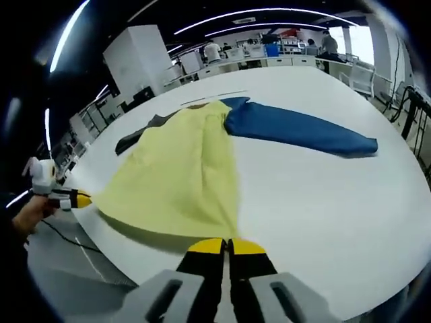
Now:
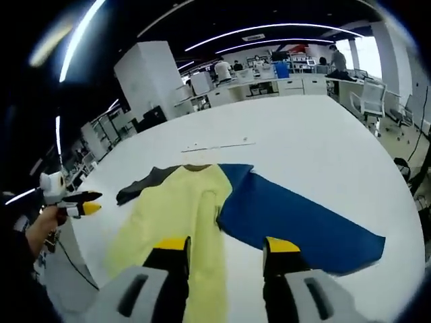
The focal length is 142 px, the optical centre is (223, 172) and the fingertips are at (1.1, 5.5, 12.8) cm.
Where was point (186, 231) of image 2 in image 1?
[193, 145]
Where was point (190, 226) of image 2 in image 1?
[196, 140]
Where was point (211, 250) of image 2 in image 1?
[220, 150]
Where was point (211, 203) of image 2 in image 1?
[215, 121]
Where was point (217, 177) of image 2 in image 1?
[218, 106]
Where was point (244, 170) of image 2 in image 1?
[241, 100]
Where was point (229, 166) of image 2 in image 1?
[228, 99]
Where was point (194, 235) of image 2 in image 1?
[201, 145]
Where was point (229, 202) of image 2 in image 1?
[232, 117]
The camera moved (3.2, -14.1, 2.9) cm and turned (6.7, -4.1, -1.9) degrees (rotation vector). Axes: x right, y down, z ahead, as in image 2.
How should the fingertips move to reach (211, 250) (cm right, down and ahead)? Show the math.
Match in image 1: (220, 150)
Lens distortion: too large to triangulate
Estimated depth ≈ 20.6 cm
Right of the camera ≈ -1.9 cm
Down from the camera ≈ 12.7 cm
Offset = (right, down, depth) - fingertips = (-1.9, 12.7, 20.6) - (1.1, 5.5, 12.8) = (-3.0, 7.2, 7.8) cm
Between the fingers? no
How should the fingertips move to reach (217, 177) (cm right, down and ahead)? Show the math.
Match in image 1: (218, 106)
Lens distortion: too large to triangulate
Estimated depth ≈ 34.1 cm
Right of the camera = (x - centre x) × depth / focal length = (217 - 223) × 34.1 / 142 = -1.4 cm
Down from the camera = (y - centre y) × depth / focal length = (177 - 172) × 34.1 / 142 = 1.2 cm
Offset = (right, down, depth) - fingertips = (-1.4, 1.2, 34.1) - (1.1, 5.5, 12.8) = (-2.5, -4.3, 21.3) cm
Between the fingers? no
